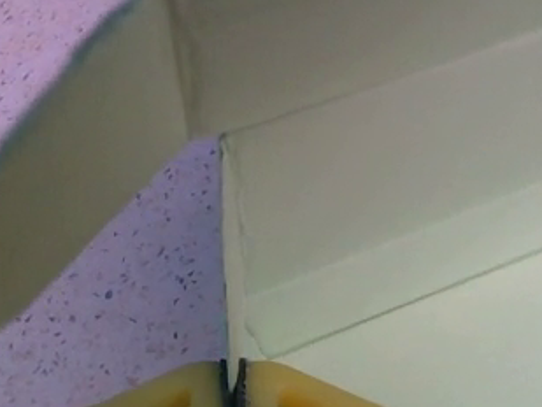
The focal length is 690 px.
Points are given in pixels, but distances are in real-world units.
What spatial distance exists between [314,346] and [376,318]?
0.02 metres

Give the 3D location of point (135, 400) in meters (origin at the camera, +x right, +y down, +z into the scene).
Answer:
(-0.015, 0.022, 0.078)

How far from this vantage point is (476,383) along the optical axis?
0.645 ft

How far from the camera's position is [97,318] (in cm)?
24.5

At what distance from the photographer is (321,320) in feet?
0.66

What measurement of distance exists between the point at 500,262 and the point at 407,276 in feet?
0.10

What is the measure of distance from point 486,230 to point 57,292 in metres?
0.15

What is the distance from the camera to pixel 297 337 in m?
0.20

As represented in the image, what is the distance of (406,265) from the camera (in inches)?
7.63

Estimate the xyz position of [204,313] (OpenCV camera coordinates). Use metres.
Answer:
(-0.023, 0.037, 0.237)

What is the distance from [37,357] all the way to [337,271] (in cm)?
12.2

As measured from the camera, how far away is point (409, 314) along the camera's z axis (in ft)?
0.68

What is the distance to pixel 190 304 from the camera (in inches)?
9.43

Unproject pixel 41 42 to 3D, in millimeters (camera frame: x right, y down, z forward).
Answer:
(-113, -79, 323)

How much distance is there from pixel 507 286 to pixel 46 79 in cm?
21.8

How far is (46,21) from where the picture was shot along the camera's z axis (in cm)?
33.0

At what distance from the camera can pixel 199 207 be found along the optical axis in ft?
0.85
